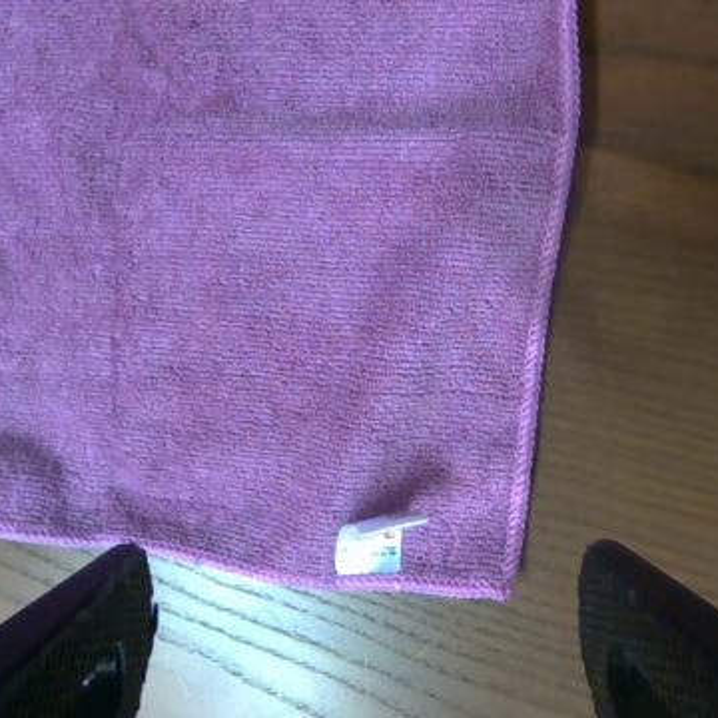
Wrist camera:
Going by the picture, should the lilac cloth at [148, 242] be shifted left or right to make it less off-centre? right
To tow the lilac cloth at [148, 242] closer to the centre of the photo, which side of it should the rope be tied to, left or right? right
